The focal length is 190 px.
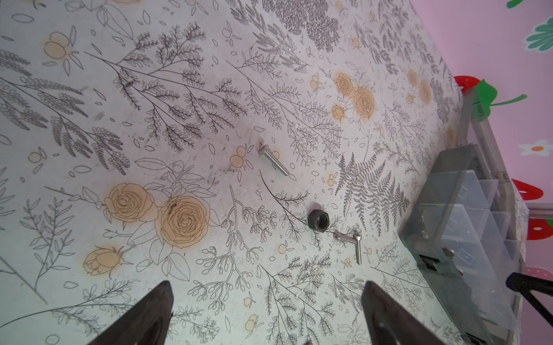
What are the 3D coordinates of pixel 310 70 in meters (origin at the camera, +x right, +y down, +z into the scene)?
(0.046, -0.119, 0.226)

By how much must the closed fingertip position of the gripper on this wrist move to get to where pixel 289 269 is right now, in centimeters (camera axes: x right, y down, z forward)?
(1.9, 3.6, 10.3)

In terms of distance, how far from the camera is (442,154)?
33.4cm

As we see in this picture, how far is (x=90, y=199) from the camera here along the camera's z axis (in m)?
0.132

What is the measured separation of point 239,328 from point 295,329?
6.2 cm

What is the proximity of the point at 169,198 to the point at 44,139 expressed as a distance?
81 millimetres

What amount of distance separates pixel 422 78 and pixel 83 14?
45.1 centimetres

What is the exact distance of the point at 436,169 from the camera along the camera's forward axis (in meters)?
0.320

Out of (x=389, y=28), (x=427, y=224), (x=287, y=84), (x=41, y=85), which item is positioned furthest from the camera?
(x=389, y=28)

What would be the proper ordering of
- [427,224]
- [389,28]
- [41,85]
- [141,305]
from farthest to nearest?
[389,28] > [427,224] > [41,85] > [141,305]

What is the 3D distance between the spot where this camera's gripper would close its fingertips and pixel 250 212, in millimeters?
92

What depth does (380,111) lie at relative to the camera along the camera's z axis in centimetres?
28.0

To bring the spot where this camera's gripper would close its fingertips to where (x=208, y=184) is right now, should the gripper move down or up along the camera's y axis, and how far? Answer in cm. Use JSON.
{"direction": "up", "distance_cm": 4.6}

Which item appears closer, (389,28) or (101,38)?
(101,38)

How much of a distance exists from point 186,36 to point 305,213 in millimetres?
191

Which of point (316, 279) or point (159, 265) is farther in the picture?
point (316, 279)

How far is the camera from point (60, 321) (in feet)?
0.402

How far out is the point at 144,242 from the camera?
14.5cm

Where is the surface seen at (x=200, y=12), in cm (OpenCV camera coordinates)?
(-6.2, -13.9, 17.3)

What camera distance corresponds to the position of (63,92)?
0.424 ft

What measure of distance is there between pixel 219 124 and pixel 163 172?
0.060 meters

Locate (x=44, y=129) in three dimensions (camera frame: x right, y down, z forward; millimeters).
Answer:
(-145, -30, 125)

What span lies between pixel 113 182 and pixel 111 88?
0.064 m

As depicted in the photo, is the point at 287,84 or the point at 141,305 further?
the point at 287,84

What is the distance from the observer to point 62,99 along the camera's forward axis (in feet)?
0.423

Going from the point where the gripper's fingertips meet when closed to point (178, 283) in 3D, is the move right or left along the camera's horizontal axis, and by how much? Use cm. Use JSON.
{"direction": "left", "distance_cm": 7.2}

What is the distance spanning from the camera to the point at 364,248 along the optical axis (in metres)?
0.248
